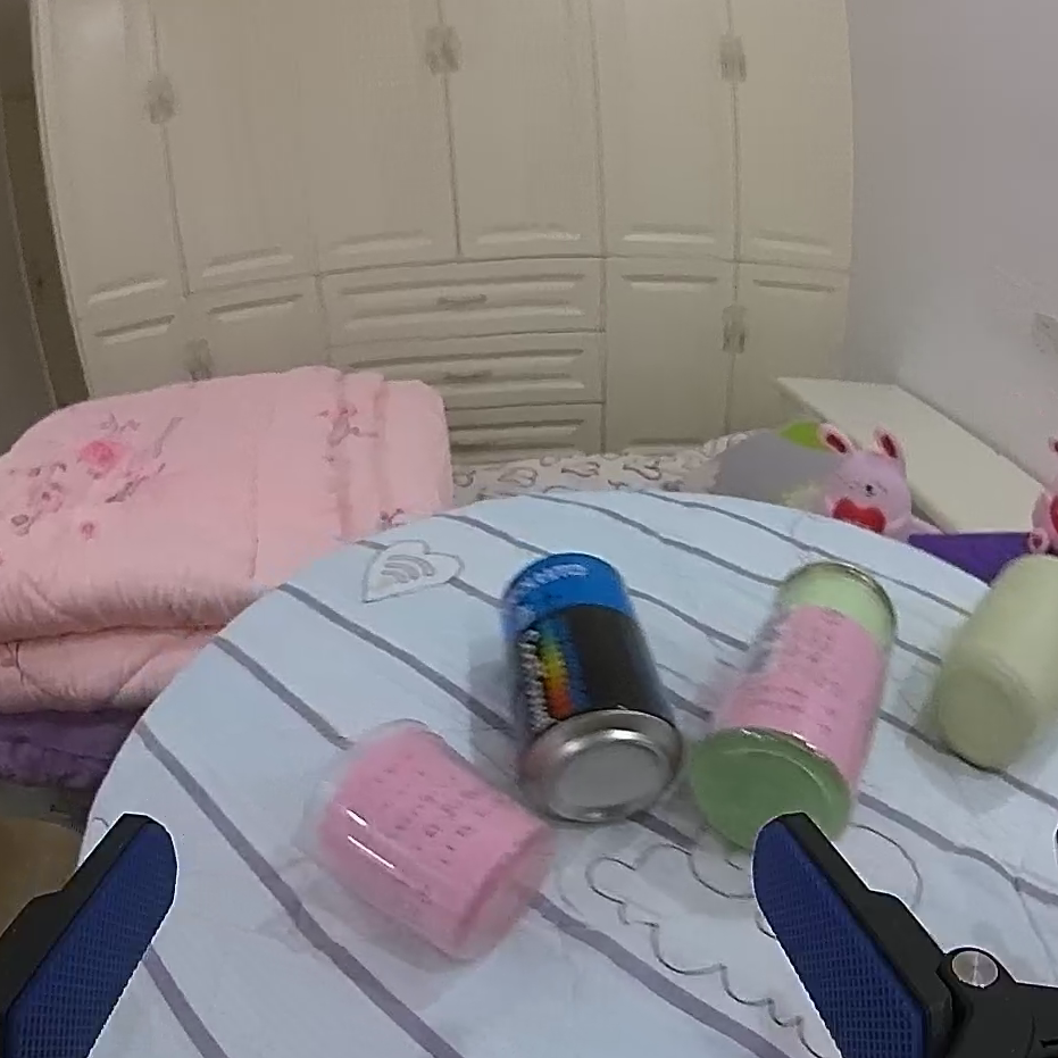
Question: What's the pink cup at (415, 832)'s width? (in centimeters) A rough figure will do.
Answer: 8 cm.

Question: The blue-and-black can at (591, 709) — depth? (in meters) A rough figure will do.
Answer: 0.25 m.

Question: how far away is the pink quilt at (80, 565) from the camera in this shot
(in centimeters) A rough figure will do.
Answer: 79 cm.

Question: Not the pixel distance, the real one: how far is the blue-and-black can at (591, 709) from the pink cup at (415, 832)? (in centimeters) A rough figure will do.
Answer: 8 cm.

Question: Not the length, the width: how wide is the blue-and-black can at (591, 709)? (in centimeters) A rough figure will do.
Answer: 6 cm.

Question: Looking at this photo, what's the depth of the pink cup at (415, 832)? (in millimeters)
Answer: 213 mm.

